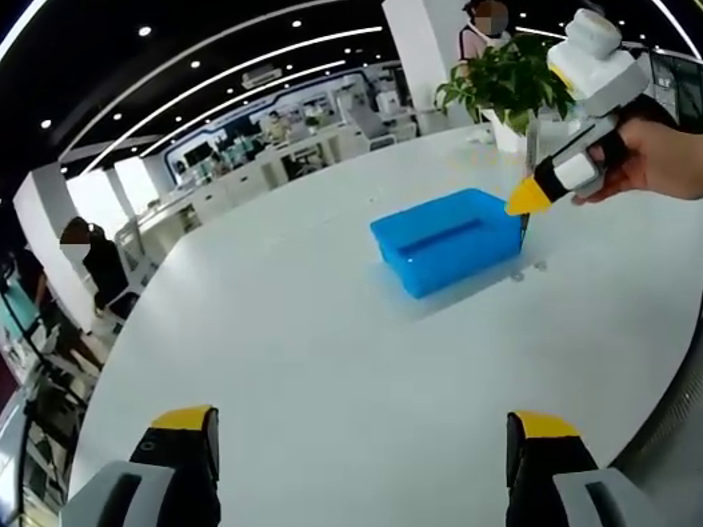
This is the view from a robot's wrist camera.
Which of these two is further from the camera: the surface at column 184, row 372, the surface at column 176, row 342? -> surface at column 176, row 342
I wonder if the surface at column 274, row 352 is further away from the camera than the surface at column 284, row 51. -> No.
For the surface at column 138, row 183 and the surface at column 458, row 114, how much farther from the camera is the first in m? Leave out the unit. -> 1.47
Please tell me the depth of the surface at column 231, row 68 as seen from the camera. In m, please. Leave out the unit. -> 3.24
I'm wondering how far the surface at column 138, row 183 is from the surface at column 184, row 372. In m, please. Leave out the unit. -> 5.08
